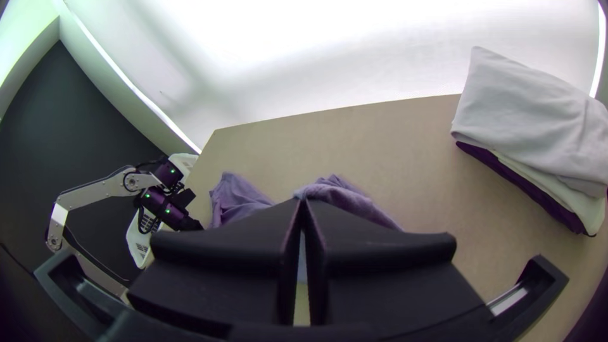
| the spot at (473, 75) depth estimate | 9.8 in |
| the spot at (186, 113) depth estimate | 36.0 in |
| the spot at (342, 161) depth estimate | 17.2 in |
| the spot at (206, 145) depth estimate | 32.3 in |
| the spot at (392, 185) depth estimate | 13.7 in |
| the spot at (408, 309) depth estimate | 1.1 in |
